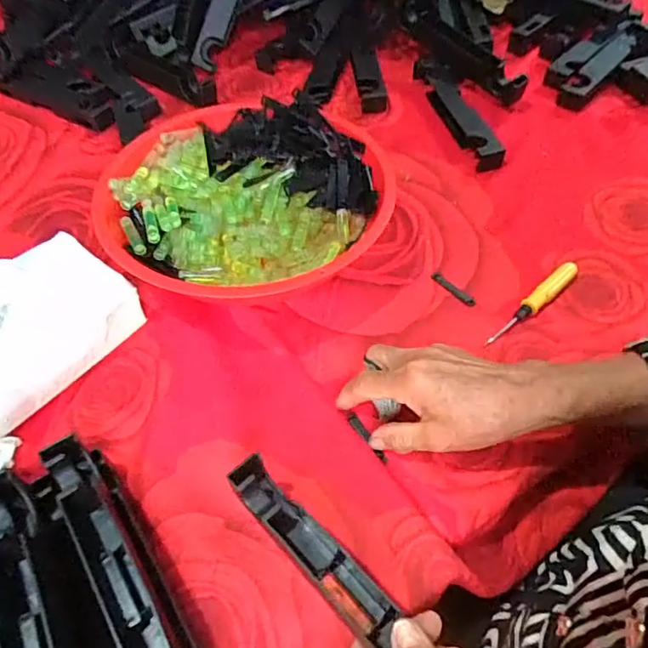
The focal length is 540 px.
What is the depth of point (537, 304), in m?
0.462
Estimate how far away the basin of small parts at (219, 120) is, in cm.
49.5
